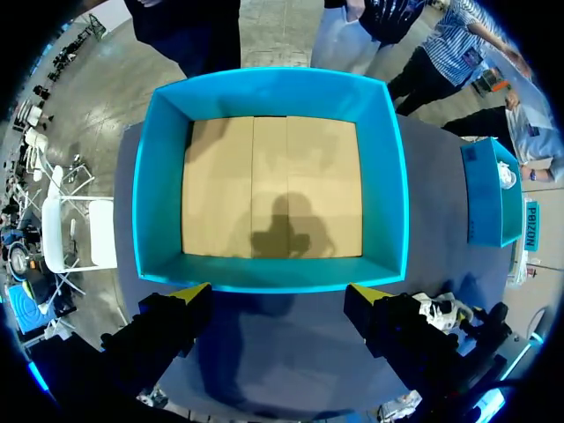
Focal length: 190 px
Q: What is the depth value of point (315, 199) (m)? Just the number.
A: 0.338
Q: Work out which of point (166, 243) and point (337, 285) is closer to the camera.
A: point (337, 285)
Q: Give me the range from the camera to point (255, 217). Give it in m. Just the number.
A: 0.336
Q: what is distance of point (262, 192) to the camera
Give it in m. Just the number.
A: 0.337
Q: In this photo, does point (296, 301) lie less than 0.22 m from the point the shot was taken from? Return a boolean.
A: False
Q: How far is point (426, 171) from me, looking through this camera (m)? Just the number.
A: 0.345
